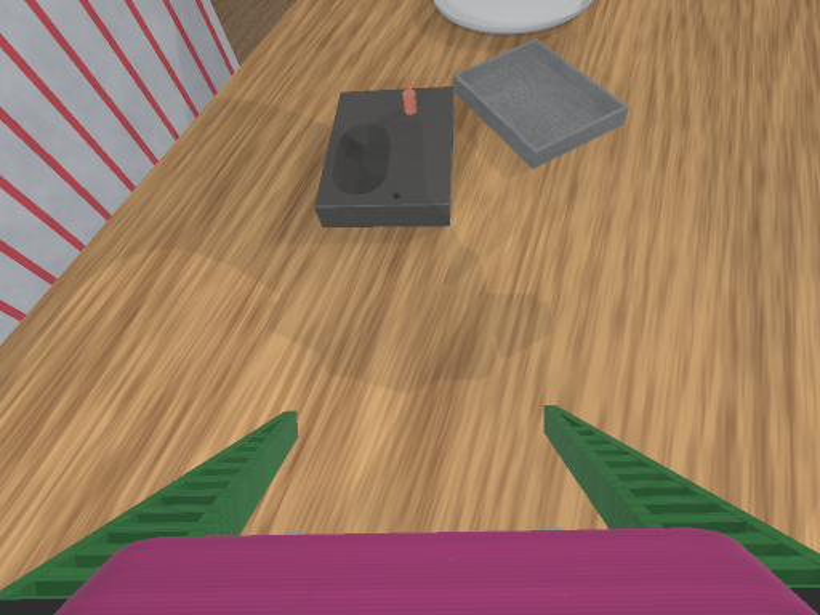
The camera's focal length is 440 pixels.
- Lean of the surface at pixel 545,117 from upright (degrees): 90
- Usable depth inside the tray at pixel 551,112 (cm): 1
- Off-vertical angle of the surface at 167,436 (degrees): 90
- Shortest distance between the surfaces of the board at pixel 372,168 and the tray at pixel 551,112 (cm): 1
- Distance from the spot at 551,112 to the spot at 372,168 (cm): 13
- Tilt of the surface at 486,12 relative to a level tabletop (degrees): 0
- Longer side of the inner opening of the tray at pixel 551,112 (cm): 9
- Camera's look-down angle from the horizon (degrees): 60
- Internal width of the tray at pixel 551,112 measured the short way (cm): 6
